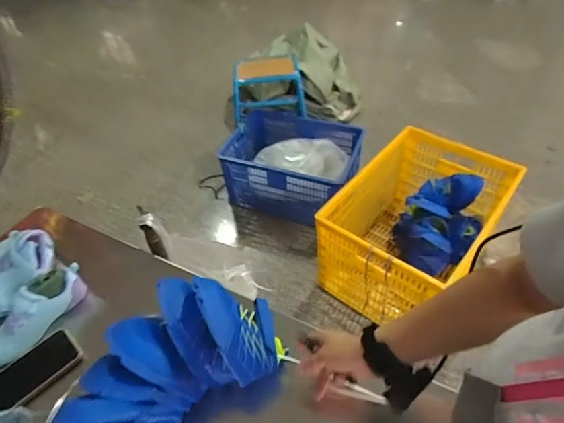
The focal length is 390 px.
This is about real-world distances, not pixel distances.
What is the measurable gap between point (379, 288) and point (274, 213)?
707mm

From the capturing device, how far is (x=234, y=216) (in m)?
1.93

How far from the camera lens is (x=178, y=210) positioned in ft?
6.77

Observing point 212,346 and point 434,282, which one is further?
point 434,282

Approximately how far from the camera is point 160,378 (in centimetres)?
53.2

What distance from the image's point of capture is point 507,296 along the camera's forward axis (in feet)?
1.43

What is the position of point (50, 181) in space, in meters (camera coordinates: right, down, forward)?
(-1.307, -0.172, 2.190)

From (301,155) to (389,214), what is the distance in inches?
19.94

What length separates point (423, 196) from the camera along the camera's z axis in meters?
1.53

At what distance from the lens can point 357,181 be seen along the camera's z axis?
4.895 ft

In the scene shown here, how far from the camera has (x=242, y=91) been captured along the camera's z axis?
2310 millimetres

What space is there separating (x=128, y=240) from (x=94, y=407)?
1555 mm

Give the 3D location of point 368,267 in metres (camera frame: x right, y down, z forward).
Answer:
(0.286, 0.186, 1.312)

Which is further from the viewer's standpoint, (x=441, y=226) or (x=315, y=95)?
(x=315, y=95)

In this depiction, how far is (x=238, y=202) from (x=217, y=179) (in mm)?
212

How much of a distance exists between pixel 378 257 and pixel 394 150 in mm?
577

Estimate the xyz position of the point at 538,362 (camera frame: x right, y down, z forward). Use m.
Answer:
(0.161, 0.095, 0.253)

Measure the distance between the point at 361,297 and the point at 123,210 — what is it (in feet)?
4.15

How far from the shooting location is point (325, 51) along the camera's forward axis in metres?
2.50

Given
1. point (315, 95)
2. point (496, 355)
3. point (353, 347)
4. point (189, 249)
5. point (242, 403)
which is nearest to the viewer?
point (496, 355)

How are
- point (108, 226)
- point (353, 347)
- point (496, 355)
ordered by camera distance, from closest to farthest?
point (496, 355) < point (353, 347) < point (108, 226)

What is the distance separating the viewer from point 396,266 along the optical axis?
122.5cm

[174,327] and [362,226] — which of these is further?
[362,226]
